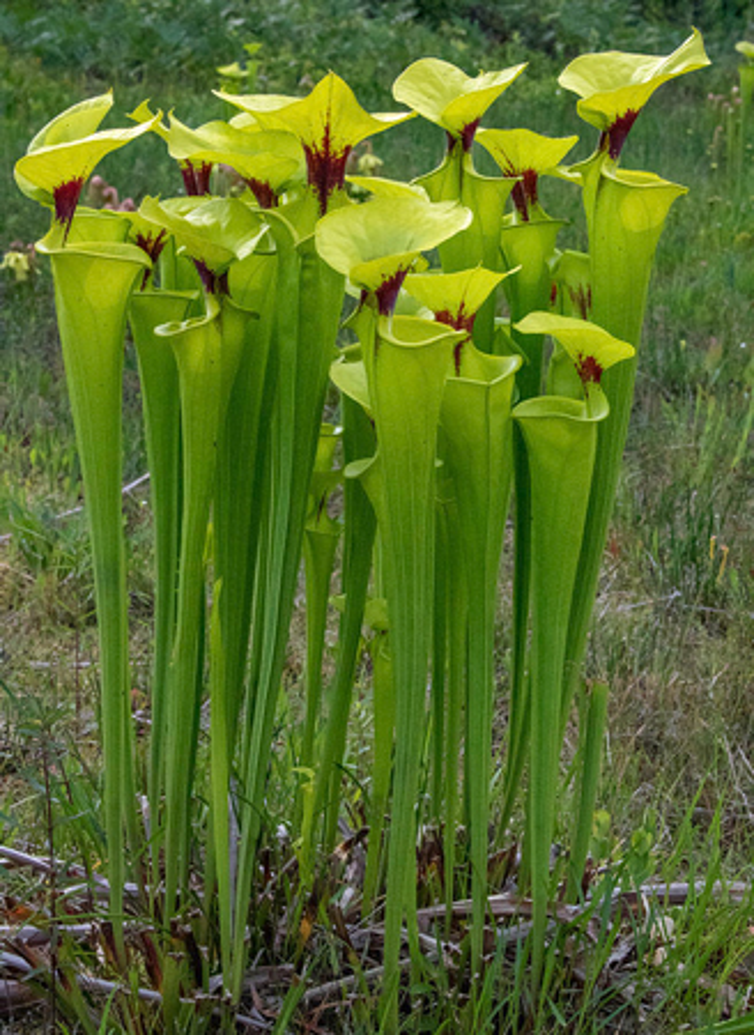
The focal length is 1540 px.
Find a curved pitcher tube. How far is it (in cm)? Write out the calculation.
Position in the image: (99, 468)
Endpoints: (93, 247), (120, 951)
Apparent size = √((120 - 93)² + (951 - 247)²) = 705 px
Actual size ≈ 53.0 cm
Depth = focal length · actual size / apparent size = 1540 · 53.0 / 705 = 115.8 cm
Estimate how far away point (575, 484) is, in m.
1.185
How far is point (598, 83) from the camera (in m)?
1.194
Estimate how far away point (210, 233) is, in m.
1.090
